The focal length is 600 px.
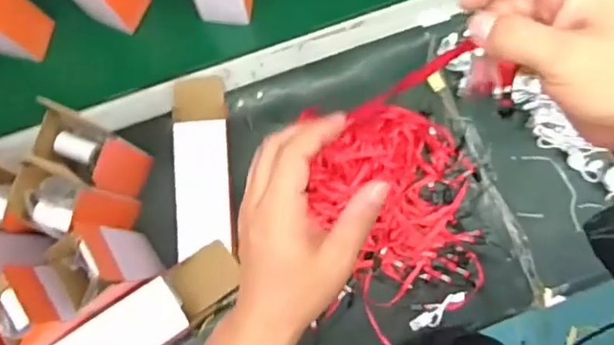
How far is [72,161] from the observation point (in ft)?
2.13

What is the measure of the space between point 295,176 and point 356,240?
0.06 m

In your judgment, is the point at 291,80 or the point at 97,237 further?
the point at 291,80

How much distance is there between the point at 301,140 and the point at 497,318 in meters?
0.49

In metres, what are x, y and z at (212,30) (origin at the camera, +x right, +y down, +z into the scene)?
(-0.154, -0.236, 1.001)

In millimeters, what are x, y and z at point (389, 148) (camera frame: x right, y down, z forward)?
(104, -30, 735)

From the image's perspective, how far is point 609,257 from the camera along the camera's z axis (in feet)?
1.18

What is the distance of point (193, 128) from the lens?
74.3 cm

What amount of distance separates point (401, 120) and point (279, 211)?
0.41 meters

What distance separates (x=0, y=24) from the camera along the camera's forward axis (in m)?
0.71

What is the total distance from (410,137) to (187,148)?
277 millimetres

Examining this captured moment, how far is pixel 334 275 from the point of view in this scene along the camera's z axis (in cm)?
39.3

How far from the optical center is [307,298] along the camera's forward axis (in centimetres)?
39.3

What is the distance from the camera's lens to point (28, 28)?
0.76 m

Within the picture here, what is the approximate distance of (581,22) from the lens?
30.2 centimetres

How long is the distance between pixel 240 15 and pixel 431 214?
0.36m

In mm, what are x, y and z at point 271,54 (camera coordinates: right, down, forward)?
(-46, -162, 822)

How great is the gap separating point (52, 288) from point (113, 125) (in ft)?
0.78

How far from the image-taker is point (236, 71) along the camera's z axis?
0.81m
